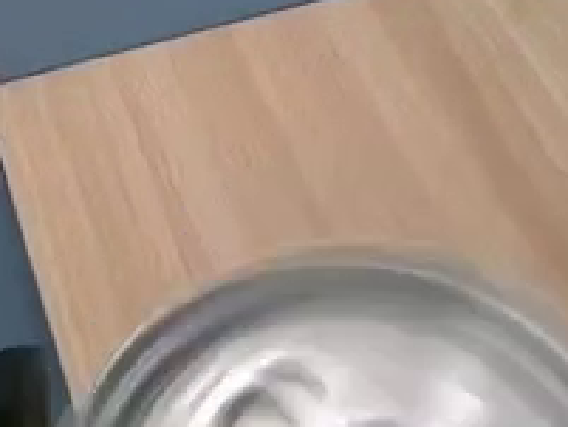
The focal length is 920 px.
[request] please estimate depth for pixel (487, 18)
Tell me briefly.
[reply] 31.2 cm, roughly.
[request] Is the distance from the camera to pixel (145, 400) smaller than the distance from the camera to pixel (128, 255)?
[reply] Yes.
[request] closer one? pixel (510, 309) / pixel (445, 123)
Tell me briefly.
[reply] It looks like pixel (510, 309) is nearer.
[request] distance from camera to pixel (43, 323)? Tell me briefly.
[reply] Somewhere near 28.8 cm.
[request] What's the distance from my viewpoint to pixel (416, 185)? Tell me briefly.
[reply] Maybe 26.6 cm.
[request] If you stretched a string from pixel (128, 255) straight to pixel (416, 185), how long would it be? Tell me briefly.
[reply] It comes to 8.5 cm.
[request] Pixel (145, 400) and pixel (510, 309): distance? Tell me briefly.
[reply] Approximately 3.8 cm.
